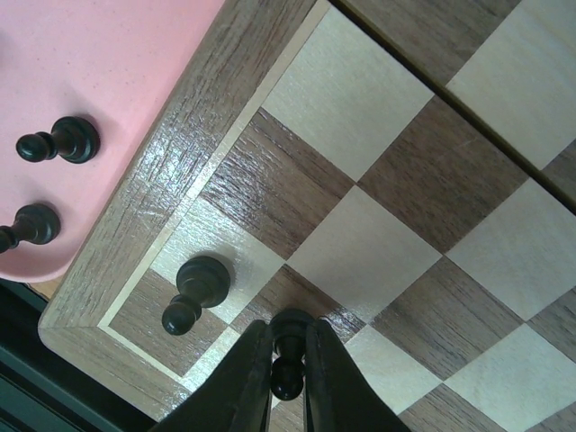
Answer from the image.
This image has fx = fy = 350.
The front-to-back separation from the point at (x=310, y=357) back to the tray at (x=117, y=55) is 0.033 meters.
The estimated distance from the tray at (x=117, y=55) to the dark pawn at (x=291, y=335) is 0.100 meters.
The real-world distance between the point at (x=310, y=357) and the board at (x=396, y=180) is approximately 0.047 meters.
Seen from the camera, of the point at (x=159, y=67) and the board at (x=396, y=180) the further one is the point at (x=159, y=67).
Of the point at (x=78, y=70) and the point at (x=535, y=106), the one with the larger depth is the point at (x=78, y=70).
